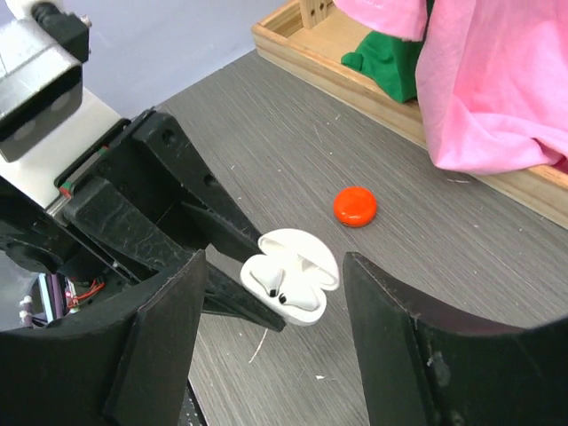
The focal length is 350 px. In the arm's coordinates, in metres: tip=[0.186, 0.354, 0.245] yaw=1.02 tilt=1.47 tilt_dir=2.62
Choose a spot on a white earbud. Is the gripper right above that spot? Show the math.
White earbud: pixel (267, 272)
Where the gripper would land: (289, 290)
Offset right in the image ≈ -0.011 m
Offset up in the image ≈ 0.008 m
Image right, in the arm's axes = (cos(yaw), sin(yaw)) = (cos(1.02), sin(1.02)) = (0.523, 0.852)
Image up, in the arm's axes = (-sin(yaw), cos(yaw)) = (-0.852, 0.523)
Move = offset right × image right + offset up × image up = -0.011 × (0.523, 0.852) + 0.008 × (-0.852, 0.523) = (-0.013, -0.005) m
Target = tip + move = (0.186, 0.354) + (-0.013, -0.005) = (0.173, 0.349) m
Distance to move = √((-0.013)² + (-0.005)²) = 0.014 m
Lined up (within 0.02 m)? 0.014 < 0.02, so yes
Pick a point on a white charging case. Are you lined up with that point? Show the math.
White charging case: pixel (306, 261)
Where the gripper would land: (289, 290)
Offset right in the image ≈ 0.010 m
Offset up in the image ≈ 0.011 m
Image right, in the arm's axes = (cos(yaw), sin(yaw)) = (cos(1.02), sin(1.02)) = (0.523, 0.852)
Image up, in the arm's axes = (-sin(yaw), cos(yaw)) = (-0.852, 0.523)
Move = offset right × image right + offset up × image up = 0.010 × (0.523, 0.852) + 0.011 × (-0.852, 0.523) = (-0.004, 0.014) m
Target = tip + move = (0.186, 0.354) + (-0.004, 0.014) = (0.182, 0.368) m
Distance to move = √((-0.004)² + 0.014²) = 0.015 m
Lined up (within 0.02 m)? 0.015 < 0.02, so yes
